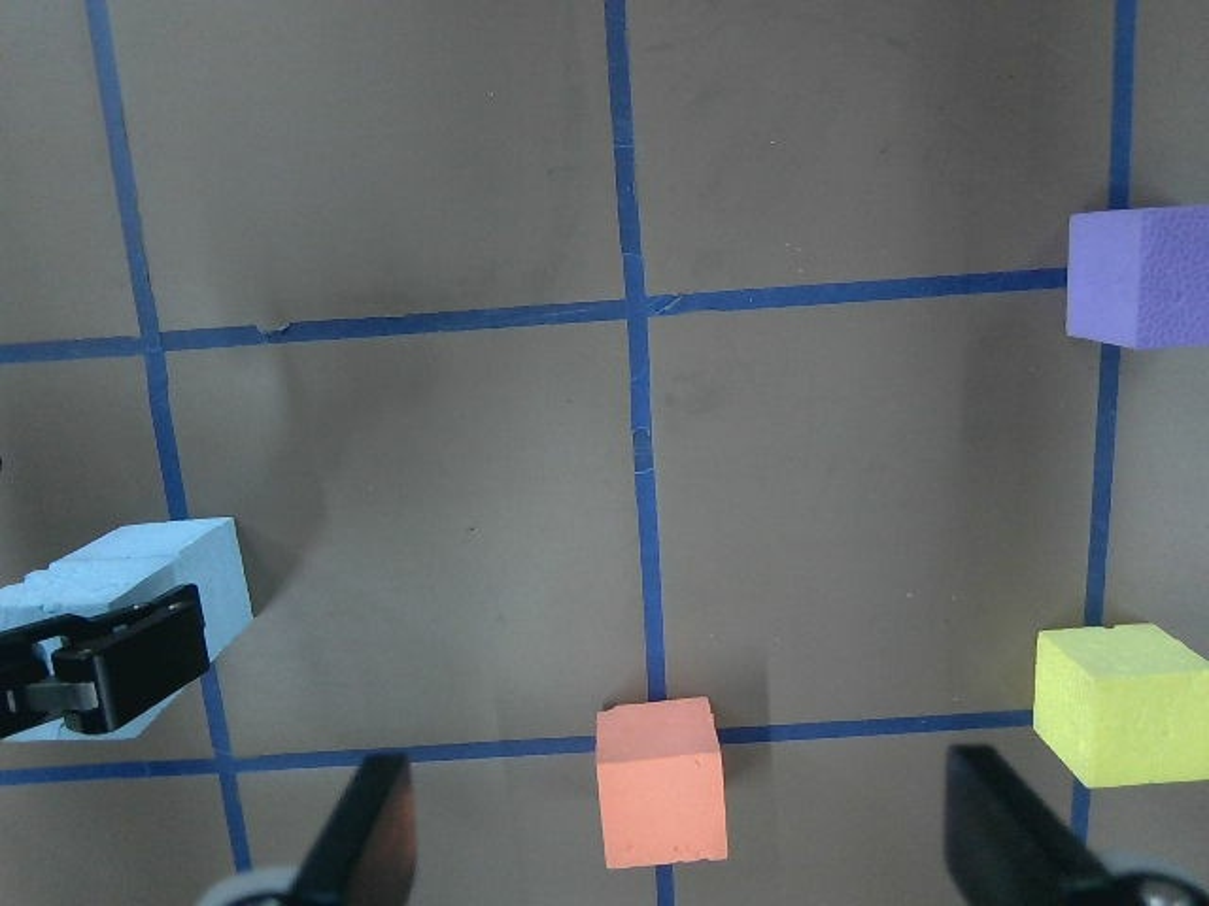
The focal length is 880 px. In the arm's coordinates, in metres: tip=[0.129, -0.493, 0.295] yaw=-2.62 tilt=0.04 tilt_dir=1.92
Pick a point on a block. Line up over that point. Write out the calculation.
Block: at (656, 750)
Going straight down, the gripper lands at: (637, 475)
Error right in the image ≈ 0.006 m
Error up in the image ≈ -0.129 m
Image right, in the arm's axes = (cos(yaw), sin(yaw)) = (cos(-2.62), sin(-2.62)) = (-0.867, -0.498)
Image up, in the arm's axes = (-sin(yaw), cos(yaw)) = (0.498, -0.867)
Move = error right × image right + error up × image up = 0.006 × (-0.867, -0.498) + (-0.129) × (0.498, -0.867) = (-0.069, 0.109) m
Target = tip + move = (0.129, -0.493) + (-0.069, 0.109) = (0.060, -0.384) m
Distance to move = √((-0.069)² + 0.109²) = 0.129 m
Lined up to begin with (within 0.02 m)? 0.129 ≥ 0.02, so no
